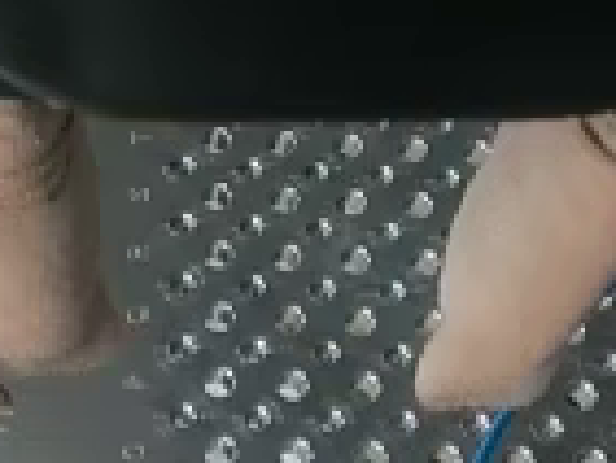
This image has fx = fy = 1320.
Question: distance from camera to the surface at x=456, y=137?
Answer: 41.5 cm

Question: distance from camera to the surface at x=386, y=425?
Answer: 36.2 cm

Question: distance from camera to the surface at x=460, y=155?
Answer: 41.2 cm

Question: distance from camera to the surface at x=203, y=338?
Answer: 36.6 cm

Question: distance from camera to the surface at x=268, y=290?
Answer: 37.7 cm

